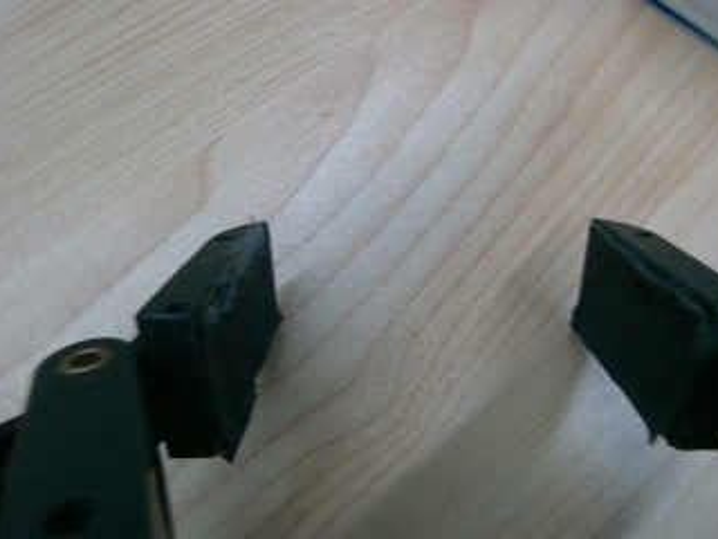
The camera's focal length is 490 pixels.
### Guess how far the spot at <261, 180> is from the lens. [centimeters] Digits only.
13.6

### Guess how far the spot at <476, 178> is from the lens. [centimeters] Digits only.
13.5

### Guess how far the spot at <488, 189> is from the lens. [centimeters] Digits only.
13.4

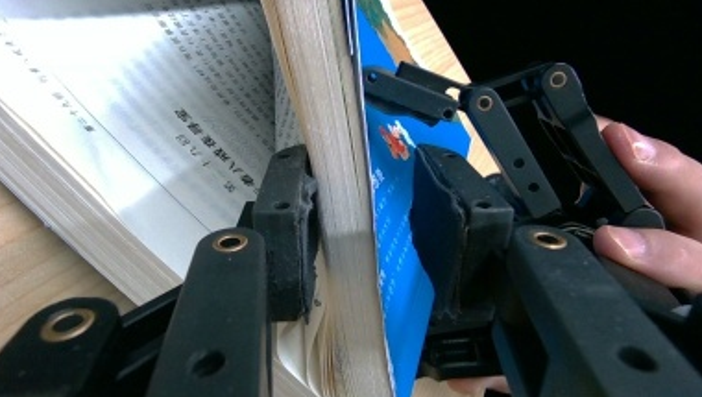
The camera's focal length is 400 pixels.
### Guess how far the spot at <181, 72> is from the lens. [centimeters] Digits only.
17.3

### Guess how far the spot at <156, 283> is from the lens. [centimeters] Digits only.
13.0

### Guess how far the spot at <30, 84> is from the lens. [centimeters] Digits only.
12.7

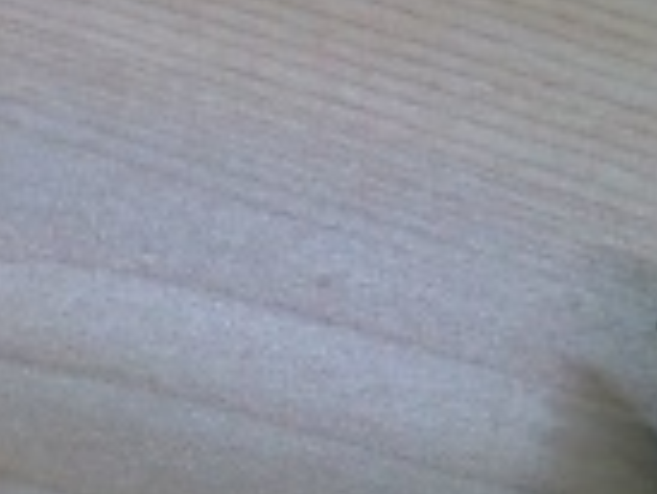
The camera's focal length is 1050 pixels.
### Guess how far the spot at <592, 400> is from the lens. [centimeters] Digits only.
11.0

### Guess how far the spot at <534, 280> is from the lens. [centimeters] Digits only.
11.5

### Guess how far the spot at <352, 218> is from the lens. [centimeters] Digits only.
11.3

